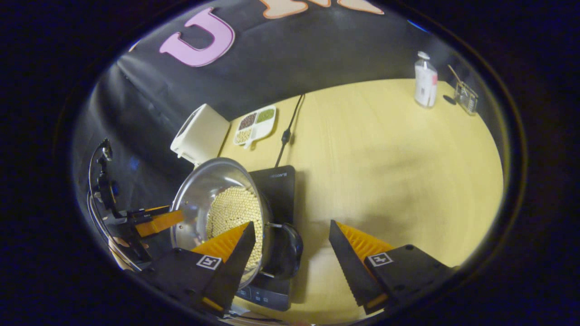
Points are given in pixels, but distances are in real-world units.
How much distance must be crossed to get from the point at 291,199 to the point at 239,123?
1.458 ft

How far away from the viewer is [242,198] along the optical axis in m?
0.26

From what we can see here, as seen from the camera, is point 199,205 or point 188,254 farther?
point 199,205

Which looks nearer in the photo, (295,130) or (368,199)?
(368,199)

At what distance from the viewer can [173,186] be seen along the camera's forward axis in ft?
2.35

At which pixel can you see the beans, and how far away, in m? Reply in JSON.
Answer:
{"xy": [231, 206], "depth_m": 0.271}

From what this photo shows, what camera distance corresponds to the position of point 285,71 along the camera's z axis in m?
0.37

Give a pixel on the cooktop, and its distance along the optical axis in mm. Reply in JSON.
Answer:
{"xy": [281, 181], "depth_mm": 263}

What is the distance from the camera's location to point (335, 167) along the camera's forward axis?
287mm

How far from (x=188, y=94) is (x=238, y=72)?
0.846 ft

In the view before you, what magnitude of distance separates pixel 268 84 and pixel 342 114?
0.27 meters

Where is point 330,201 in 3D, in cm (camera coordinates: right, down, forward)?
(7.4, 7.4, 25.5)

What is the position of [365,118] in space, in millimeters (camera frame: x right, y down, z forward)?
(189, -137, 314)

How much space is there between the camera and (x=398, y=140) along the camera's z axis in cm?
24.6

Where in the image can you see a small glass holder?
(466, 97)

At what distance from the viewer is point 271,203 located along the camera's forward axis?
9.68 inches

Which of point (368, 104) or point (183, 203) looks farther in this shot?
point (368, 104)

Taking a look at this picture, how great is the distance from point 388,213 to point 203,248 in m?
0.26

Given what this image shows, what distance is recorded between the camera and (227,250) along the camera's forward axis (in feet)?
0.28

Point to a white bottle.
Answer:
(426, 81)

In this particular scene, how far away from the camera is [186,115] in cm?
52.4
